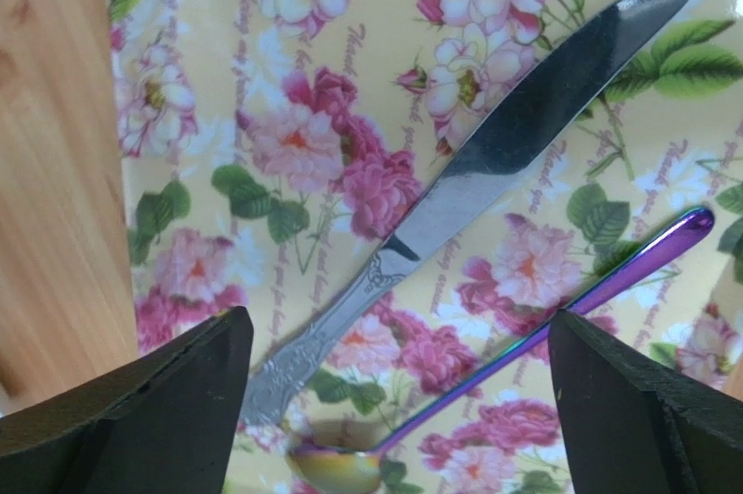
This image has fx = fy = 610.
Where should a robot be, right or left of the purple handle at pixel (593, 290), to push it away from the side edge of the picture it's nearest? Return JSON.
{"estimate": "right"}

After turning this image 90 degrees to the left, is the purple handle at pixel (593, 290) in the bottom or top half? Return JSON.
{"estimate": "top"}

